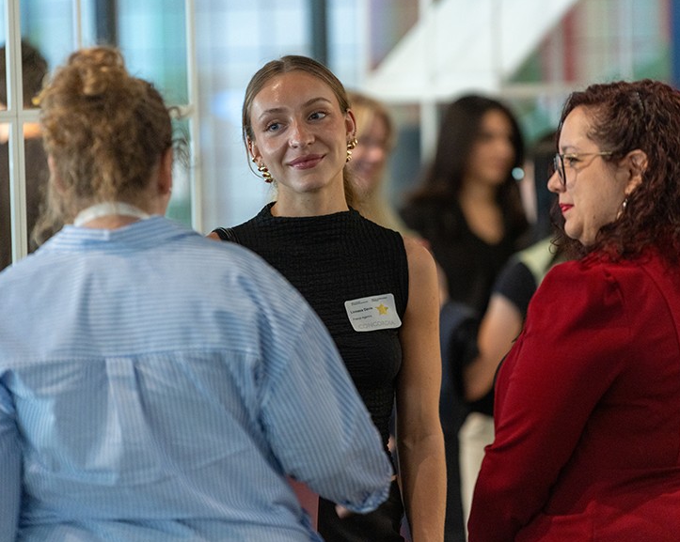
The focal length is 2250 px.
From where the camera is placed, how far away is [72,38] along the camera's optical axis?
190 inches

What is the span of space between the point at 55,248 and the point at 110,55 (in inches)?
11.8

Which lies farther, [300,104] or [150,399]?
[300,104]

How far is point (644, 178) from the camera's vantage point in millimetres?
4006

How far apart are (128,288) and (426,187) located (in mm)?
6198

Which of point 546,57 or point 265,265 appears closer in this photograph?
point 265,265

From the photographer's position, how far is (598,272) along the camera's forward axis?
3.88 m

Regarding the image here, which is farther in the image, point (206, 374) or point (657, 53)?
point (657, 53)

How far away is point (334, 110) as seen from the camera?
14.6 feet

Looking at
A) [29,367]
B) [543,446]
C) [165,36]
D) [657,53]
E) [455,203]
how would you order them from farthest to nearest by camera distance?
[657,53] → [455,203] → [165,36] → [543,446] → [29,367]

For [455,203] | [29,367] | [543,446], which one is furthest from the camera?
[455,203]

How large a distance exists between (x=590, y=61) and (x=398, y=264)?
1375 centimetres

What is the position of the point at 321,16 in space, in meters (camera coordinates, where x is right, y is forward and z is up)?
(-0.14, 16.39, 1.86)

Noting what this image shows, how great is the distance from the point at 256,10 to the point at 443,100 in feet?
5.50

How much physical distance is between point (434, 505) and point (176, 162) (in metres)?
1.16

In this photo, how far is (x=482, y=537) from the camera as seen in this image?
4121 millimetres

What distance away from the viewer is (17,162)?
459 centimetres

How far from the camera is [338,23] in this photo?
710 inches

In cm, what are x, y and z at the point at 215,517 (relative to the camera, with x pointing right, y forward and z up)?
(-17, 310, -34)

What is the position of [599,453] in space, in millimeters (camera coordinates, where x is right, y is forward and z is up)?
(453, 3915, -318)

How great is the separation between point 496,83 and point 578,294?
45.0ft

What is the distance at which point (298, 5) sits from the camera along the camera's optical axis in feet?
55.7

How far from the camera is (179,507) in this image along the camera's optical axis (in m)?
3.07
